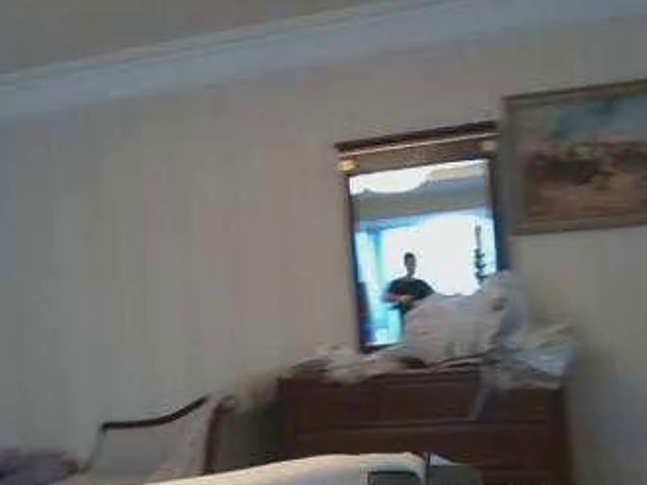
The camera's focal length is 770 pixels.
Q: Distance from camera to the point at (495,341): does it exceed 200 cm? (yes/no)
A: Yes
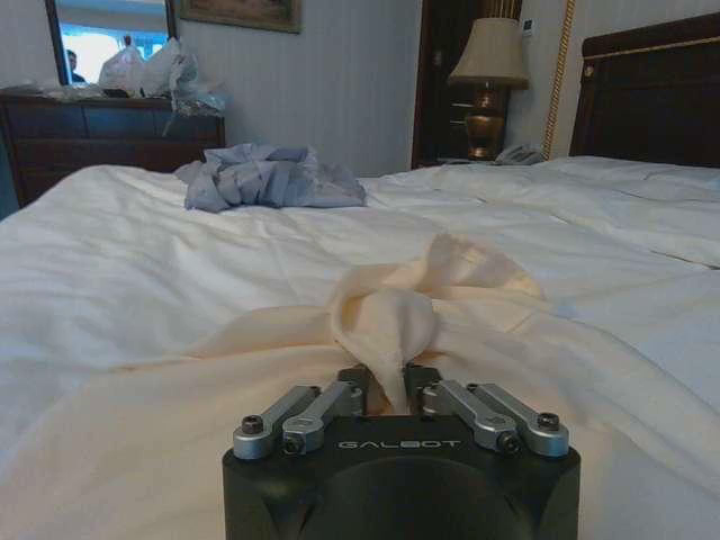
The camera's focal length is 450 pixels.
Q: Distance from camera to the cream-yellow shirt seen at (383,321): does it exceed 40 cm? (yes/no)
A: No
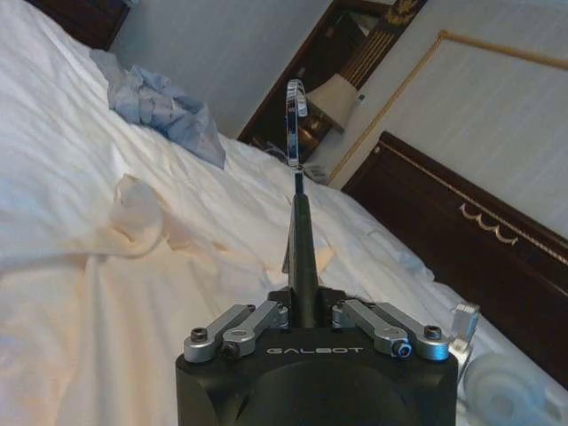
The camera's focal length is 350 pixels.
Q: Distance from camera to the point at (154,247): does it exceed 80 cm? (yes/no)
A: No
